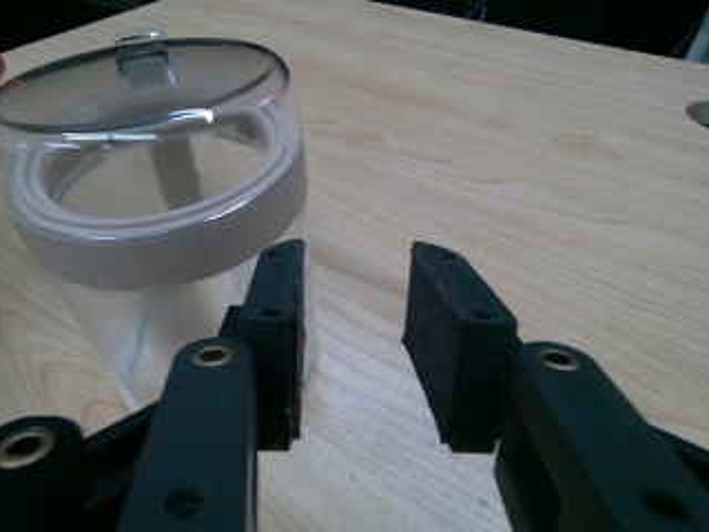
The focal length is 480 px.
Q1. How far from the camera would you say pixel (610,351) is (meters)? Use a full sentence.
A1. Along the camera's viewing axis, pixel (610,351) is 0.193 m out.

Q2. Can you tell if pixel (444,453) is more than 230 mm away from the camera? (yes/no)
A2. No.

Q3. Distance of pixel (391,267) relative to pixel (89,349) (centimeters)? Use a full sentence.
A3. The estimated distance from pixel (391,267) to pixel (89,349) is 13.4 cm.

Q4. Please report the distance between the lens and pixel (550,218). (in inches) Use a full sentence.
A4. Looking through the camera, pixel (550,218) is about 9.9 in away.

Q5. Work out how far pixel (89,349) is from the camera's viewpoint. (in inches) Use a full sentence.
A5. From the lens, pixel (89,349) is about 7.4 in away.

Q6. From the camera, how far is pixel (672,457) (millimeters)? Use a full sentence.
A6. Seen from the camera, pixel (672,457) lies at a depth of 55 mm.

